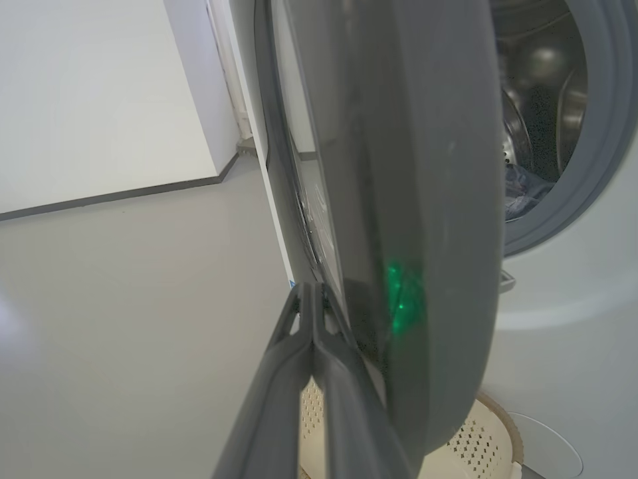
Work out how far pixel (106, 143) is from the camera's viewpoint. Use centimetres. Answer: 138.0 cm.
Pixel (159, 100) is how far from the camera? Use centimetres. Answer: 132.4 cm.
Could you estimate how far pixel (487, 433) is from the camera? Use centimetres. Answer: 39.4 cm.
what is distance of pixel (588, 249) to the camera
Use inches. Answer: 10.8 in.
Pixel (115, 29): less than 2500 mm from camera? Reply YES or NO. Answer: YES.
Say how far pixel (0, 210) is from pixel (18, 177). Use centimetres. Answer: 23.4 cm.
